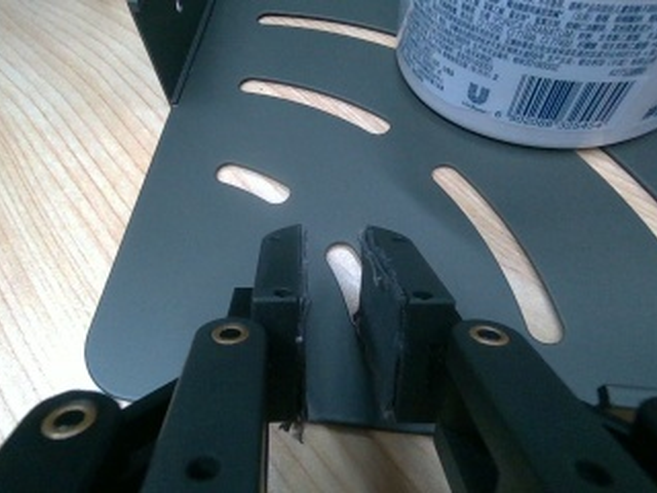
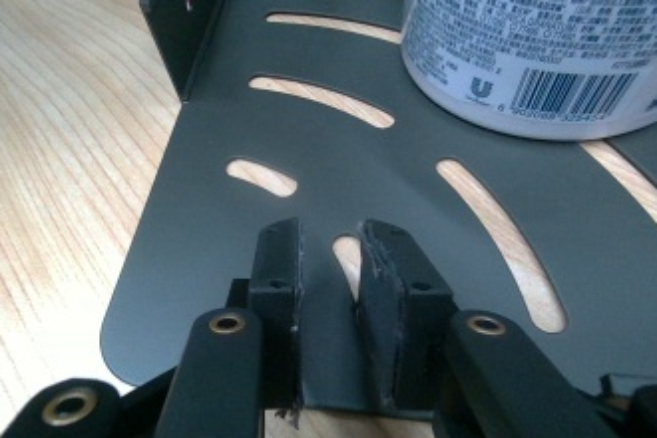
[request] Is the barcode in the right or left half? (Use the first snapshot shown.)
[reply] Right.
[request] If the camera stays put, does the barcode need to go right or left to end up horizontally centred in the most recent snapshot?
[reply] Left.
